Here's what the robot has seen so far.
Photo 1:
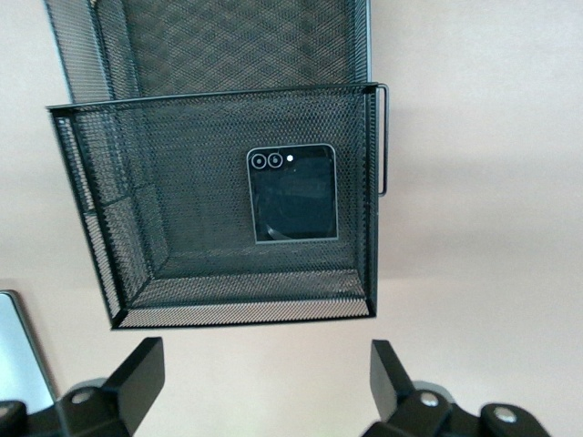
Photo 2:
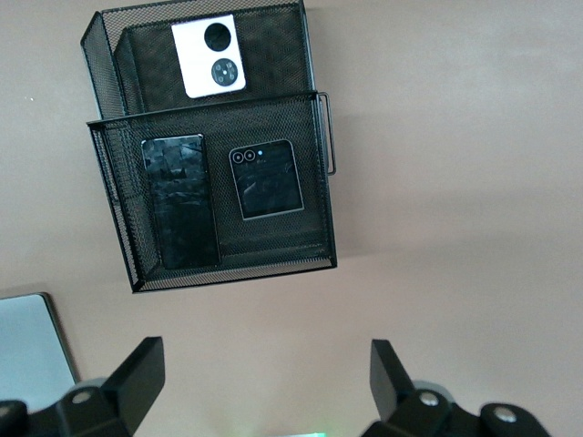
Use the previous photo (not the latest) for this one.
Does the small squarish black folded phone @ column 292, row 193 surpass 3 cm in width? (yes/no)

yes

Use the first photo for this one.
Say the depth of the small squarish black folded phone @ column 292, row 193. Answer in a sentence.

I'd estimate 29.1 cm.

